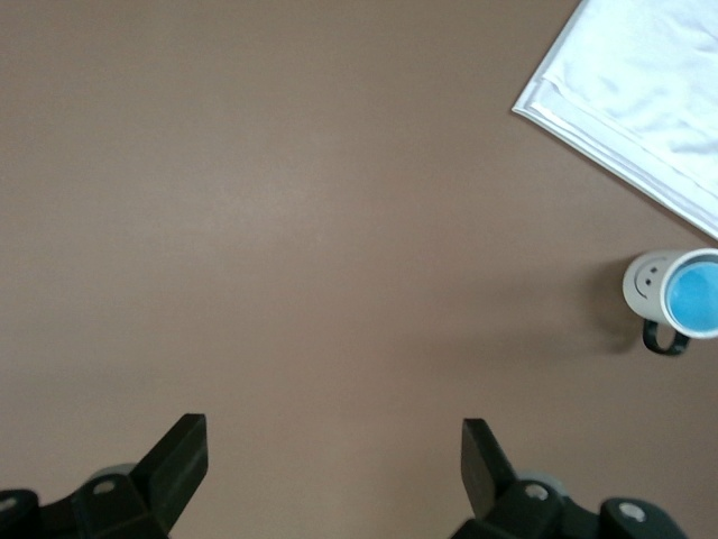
**which is nearer, pixel (592, 519) or pixel (301, 366)**
pixel (592, 519)

**the camera and pixel (244, 356) less than 0.8 metres apart? (Y/N)**
Y

**How far back from the lens is pixel (434, 299) in m? Roughly is fine.**
0.61

**Need depth of pixel (320, 416) from the camera. Use m. Roughly is fine.**
0.62

**Camera-to-pixel (375, 447) range in m? Roughly is fine.**
0.62

